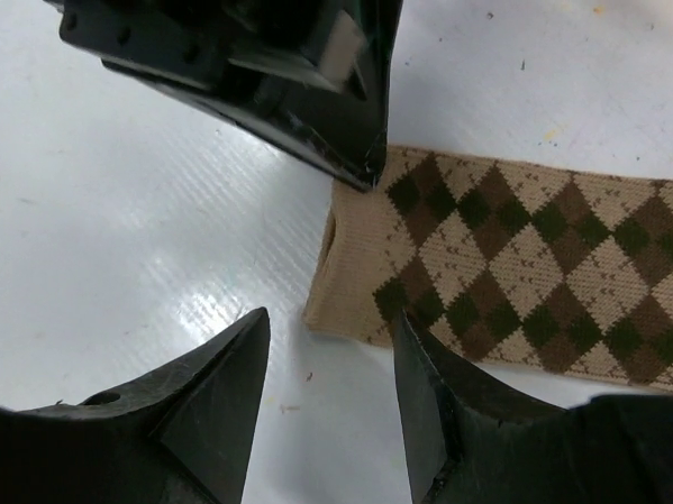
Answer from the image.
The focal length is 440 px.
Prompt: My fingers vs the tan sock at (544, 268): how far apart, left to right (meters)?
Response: 0.081 right

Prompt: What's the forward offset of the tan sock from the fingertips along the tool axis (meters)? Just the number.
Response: 0.026

